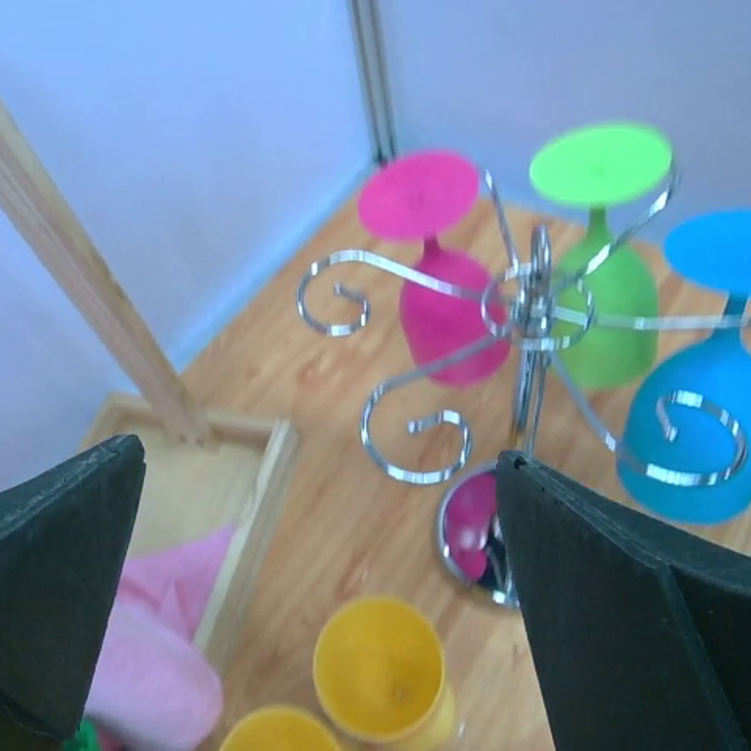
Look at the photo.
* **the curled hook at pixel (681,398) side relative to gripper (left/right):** Right.
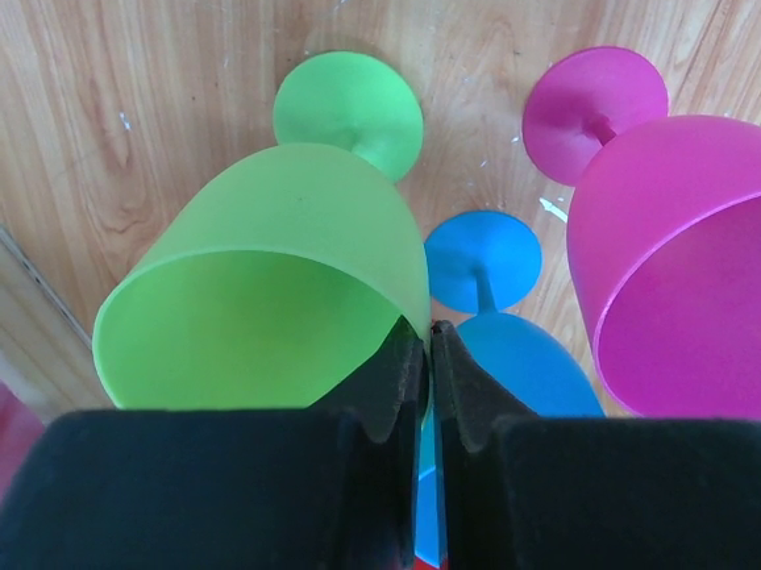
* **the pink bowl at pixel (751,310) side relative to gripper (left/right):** Right.
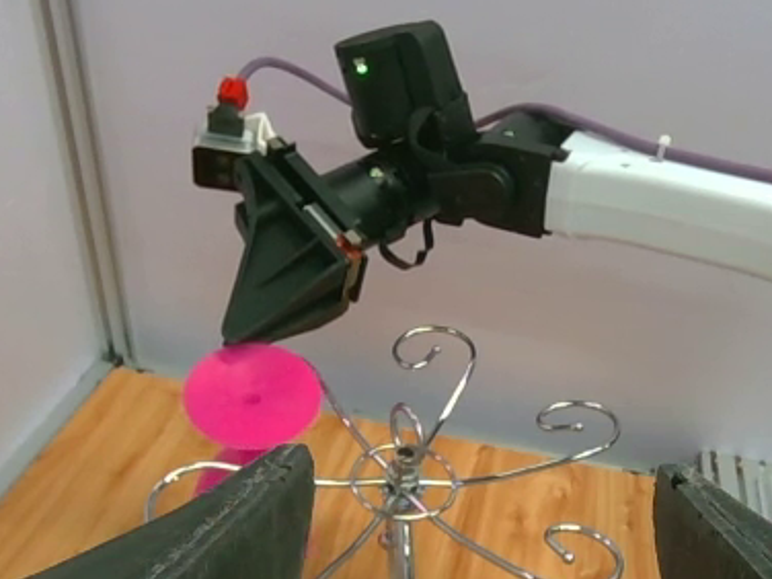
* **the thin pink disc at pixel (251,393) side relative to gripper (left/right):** Left.
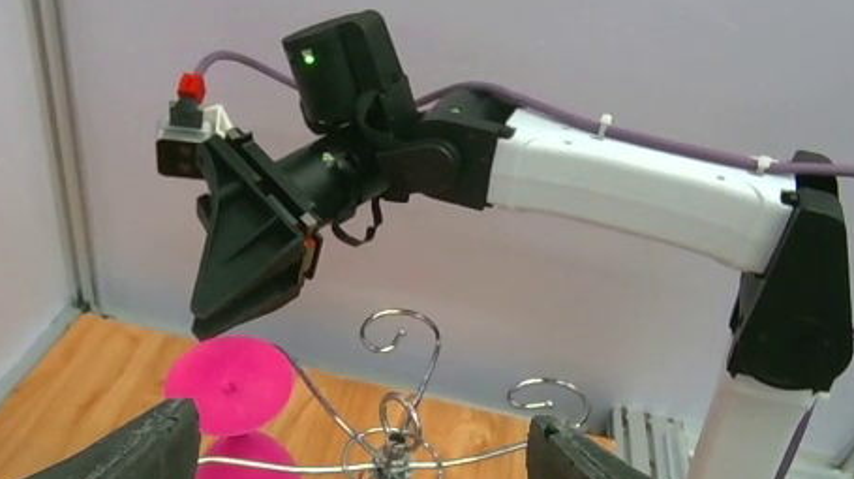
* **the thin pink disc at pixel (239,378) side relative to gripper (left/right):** Left.
